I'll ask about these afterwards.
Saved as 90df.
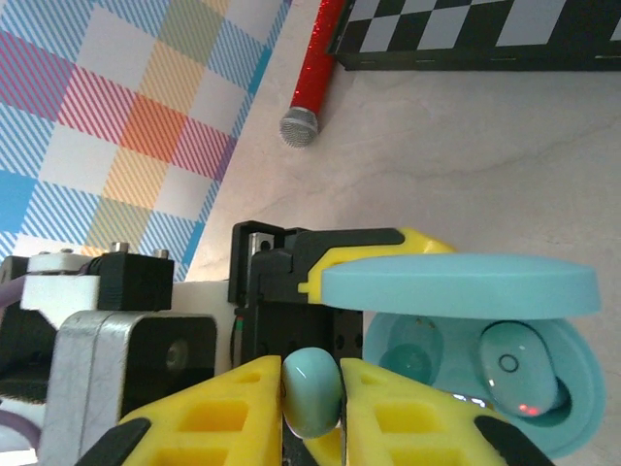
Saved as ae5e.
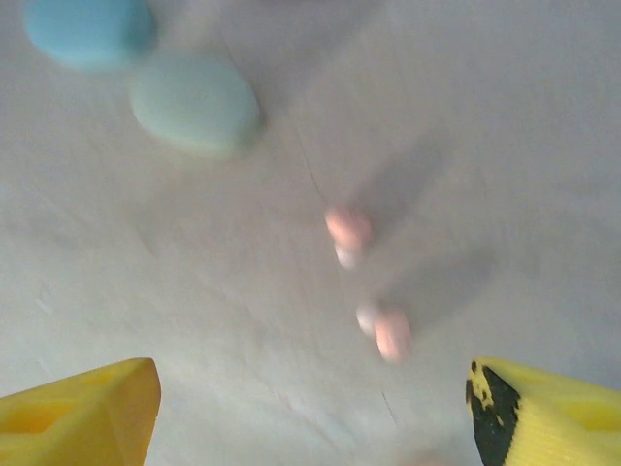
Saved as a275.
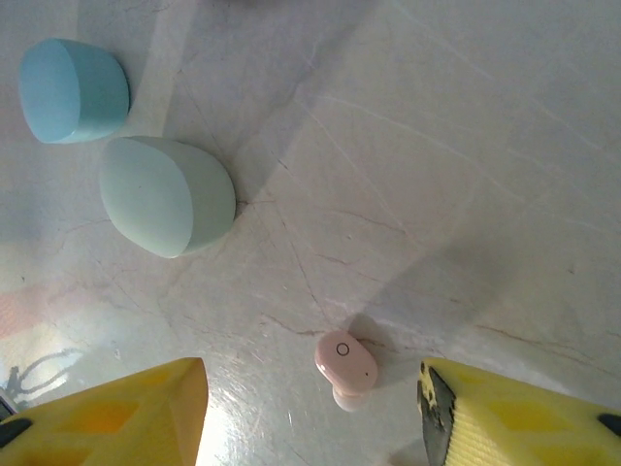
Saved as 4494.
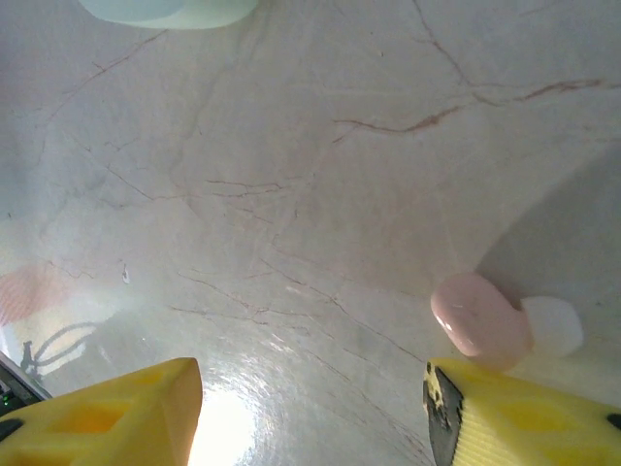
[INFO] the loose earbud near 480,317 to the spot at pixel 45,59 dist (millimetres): 198
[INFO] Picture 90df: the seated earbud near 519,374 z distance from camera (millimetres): 86
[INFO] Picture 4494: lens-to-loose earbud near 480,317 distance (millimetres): 86
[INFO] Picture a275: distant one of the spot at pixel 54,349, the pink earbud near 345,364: spot at pixel 54,349
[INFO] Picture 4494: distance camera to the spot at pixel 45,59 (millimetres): 166
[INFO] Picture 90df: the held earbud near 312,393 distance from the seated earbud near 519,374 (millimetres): 48
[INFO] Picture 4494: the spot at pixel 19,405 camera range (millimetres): 372
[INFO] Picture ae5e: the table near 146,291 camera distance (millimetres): 204
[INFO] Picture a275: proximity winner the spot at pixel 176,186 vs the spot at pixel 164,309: spot at pixel 176,186
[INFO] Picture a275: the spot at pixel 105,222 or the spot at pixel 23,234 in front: spot at pixel 105,222
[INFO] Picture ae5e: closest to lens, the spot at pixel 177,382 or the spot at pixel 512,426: spot at pixel 512,426
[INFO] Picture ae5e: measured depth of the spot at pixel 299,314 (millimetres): 189
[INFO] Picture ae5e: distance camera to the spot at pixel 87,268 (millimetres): 210
